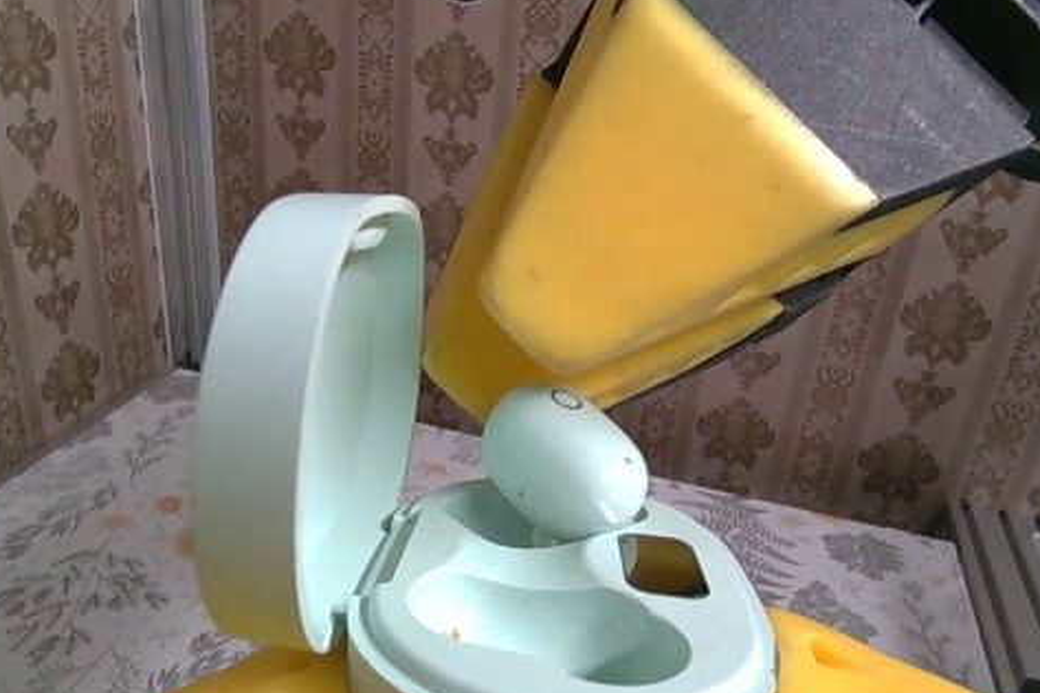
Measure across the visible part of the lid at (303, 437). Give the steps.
Actual size ~ 3.5 cm
Opposite edges: (281, 644), (331, 194)
Size in the image = sqrt((331 - 281)**2 + (644 - 194)**2) = 453 px
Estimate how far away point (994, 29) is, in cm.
11.6
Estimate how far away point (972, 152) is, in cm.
9.9
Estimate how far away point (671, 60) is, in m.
0.09
